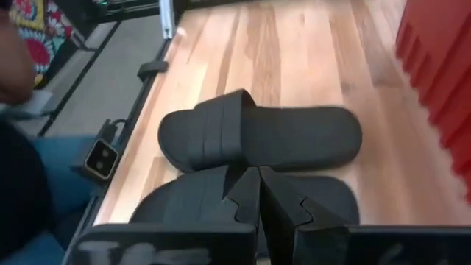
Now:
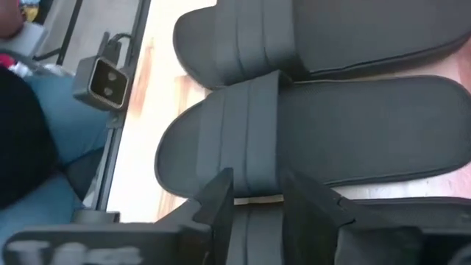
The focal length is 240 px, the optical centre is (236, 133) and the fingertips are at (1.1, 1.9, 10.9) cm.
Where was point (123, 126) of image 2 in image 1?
[104, 196]
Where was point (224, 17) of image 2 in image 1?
[197, 120]
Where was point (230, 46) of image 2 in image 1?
[199, 142]
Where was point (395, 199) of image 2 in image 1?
out of view
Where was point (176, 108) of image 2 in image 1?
[153, 183]
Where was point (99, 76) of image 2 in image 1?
[95, 153]
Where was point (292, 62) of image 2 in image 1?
[239, 158]
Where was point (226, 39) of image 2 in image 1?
[196, 136]
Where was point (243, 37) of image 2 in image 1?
[207, 137]
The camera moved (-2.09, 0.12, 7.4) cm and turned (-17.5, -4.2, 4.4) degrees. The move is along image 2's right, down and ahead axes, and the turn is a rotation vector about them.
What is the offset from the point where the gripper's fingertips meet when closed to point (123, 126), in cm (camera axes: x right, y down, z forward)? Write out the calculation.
Match in image 1: (104, 196)
Lens distortion: small
With the camera's turn undone = (104, 196) rotated by (17.5, 4.2, -4.4) degrees = (132, 129)
Disparity in x = 132 − 123 = 9 px, too small to triangulate
Depth by eye ≈ 27.2 cm
Right of the camera = (x − centre x) × depth ÷ focal length = (123 − 236) × 27.2 ÷ 240 = -12.8 cm
Down from the camera = (y − centre y) × depth ÷ focal length = (126 − 133) × 27.2 ÷ 240 = -0.8 cm
From the fingertips = (right, down, depth) − fingertips = (-12.8, -0.8, 27.2) − (1.1, 1.9, 10.9) = (-13.9, -2.7, 16.3) cm
Between the fingers? no
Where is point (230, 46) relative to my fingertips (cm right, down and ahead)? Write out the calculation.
Match in image 1: (199, 142)
Lens distortion: small
With the camera's turn undone = (199, 142) rotated by (17.5, 4.2, -4.4) degrees = (214, 70)
Disparity in y = 70 − 46 = 24 px
Pixels from centre = 70 − 133 = -63 px
Depth = (focal length × move down − pixels from centre × move ahead) ÷ disparity = (240 × 0.12 − (-63) × 7.4) ÷ 24 = (28.8 − (-466.2)) ÷ 24 = 495 ÷ 24 = 20.6 cm
Right of the camera = (x − centre x) × depth ÷ focal length = (230 − 236) × 20.6 ÷ 240 = -0.5 cm
Down from the camera = (y − centre y) × depth ÷ focal length = (46 − 133) × 20.6 ÷ 240 = -7.5 cm
From the fingertips = (right, down, depth) − fingertips = (-0.5, -7.5, 20.6) − (1.1, 1.9, 10.9) = (-1.6, -9.4, 9.7) cm
Between the fingers? no
